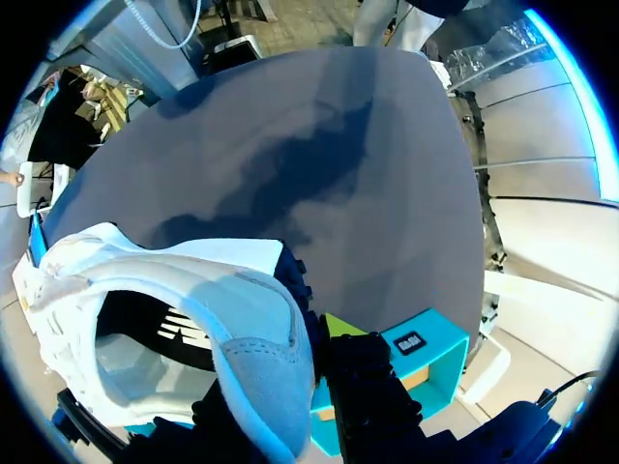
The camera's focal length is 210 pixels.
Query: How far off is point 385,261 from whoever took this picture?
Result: The z-distance from the camera to point 385,261 is 37.8 centimetres.
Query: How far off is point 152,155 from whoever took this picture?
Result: The z-distance from the camera to point 152,155 is 29.8 centimetres.
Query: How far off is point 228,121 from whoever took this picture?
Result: The z-distance from the camera to point 228,121 is 31.1 centimetres.
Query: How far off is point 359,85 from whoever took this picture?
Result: The z-distance from the camera to point 359,85 is 32.6 centimetres.
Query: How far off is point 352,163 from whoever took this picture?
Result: The z-distance from the camera to point 352,163 is 34.7 centimetres.
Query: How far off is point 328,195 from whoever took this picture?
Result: The z-distance from the camera to point 328,195 is 34.9 centimetres.
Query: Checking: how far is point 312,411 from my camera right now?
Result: The range from the camera to point 312,411 is 24.8 centimetres.
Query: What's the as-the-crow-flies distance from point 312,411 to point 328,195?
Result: The direct distance between point 312,411 and point 328,195 works out to 37.7 centimetres.
